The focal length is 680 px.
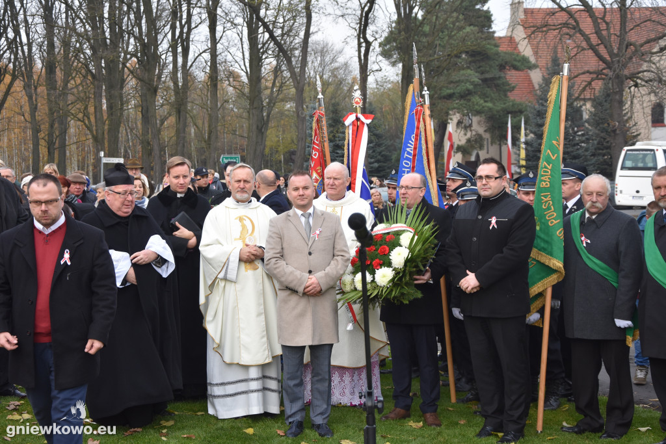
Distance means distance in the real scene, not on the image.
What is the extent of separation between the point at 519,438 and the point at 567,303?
4.01 ft

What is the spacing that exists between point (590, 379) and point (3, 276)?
15.4 ft

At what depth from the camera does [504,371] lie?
5.80 meters

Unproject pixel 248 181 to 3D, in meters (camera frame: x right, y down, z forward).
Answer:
(-0.82, -0.40, 6.63)

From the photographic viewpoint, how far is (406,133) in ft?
27.9

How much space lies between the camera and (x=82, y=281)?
4609 mm

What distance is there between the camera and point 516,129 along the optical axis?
3947 cm

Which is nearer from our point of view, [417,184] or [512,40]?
[417,184]

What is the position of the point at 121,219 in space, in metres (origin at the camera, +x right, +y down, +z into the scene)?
(-1.89, -0.02, 6.11)

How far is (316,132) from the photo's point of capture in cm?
965

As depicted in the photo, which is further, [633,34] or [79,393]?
[633,34]

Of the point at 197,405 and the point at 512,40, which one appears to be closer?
the point at 197,405

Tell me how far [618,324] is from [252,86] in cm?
2061

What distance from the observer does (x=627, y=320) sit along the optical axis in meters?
5.55

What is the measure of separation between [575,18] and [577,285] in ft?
71.2

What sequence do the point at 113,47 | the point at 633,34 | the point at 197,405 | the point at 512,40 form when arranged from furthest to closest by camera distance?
1. the point at 512,40
2. the point at 633,34
3. the point at 113,47
4. the point at 197,405

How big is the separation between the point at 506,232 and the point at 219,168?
28.4 m

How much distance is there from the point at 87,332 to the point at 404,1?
19435 millimetres

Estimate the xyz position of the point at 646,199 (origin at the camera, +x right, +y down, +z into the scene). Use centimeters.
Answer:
(1171, -83, 2558)

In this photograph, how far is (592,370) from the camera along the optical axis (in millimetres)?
5879

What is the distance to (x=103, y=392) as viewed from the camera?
19.0ft

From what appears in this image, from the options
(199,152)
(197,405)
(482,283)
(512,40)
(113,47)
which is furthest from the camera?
(199,152)

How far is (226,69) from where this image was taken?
1190 inches
